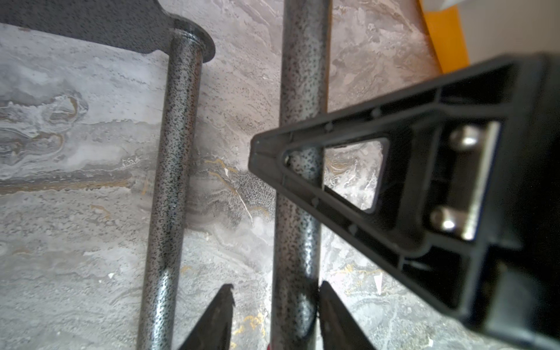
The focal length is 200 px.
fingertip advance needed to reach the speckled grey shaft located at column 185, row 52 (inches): 4
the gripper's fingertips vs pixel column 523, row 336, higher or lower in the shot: higher
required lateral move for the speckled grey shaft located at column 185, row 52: left
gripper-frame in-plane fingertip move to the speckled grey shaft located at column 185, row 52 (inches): left 2 / up 4
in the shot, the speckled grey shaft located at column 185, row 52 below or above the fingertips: above
